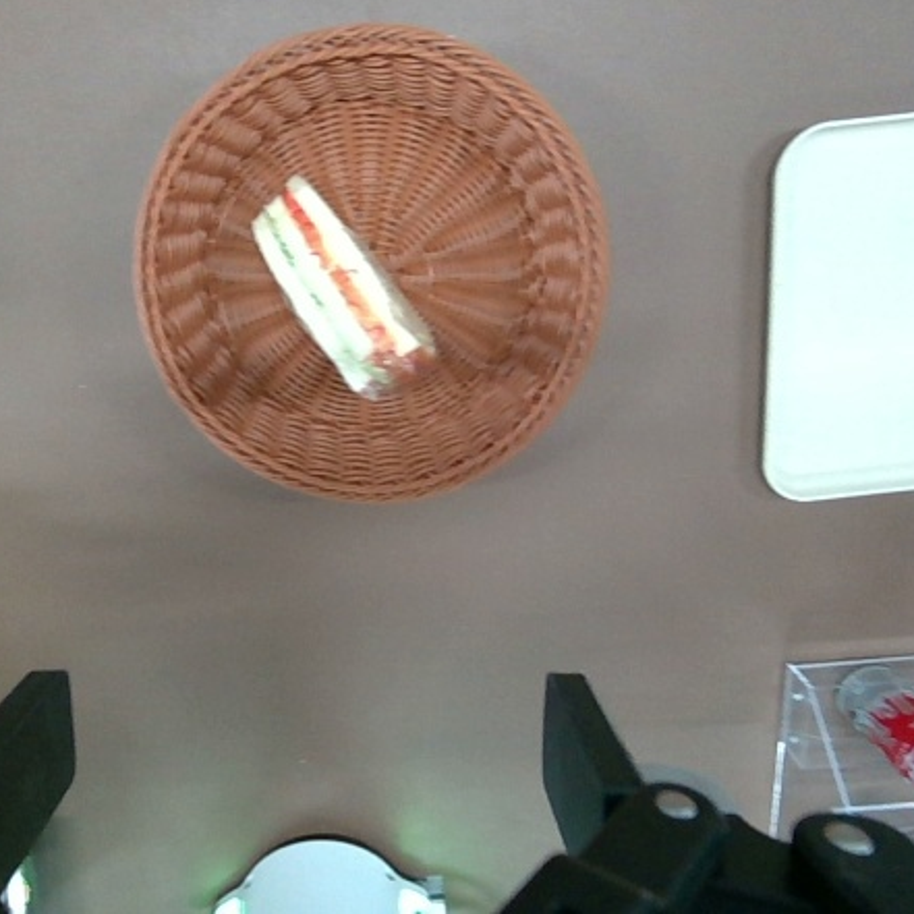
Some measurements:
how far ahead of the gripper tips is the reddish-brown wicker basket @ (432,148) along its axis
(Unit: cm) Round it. Approximately 38 centimeters.
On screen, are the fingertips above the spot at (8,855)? Yes.
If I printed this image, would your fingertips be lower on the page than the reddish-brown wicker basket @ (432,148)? Yes.
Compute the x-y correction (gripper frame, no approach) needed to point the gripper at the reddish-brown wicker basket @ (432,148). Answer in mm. 51 millimeters to the right / 170 millimeters up.
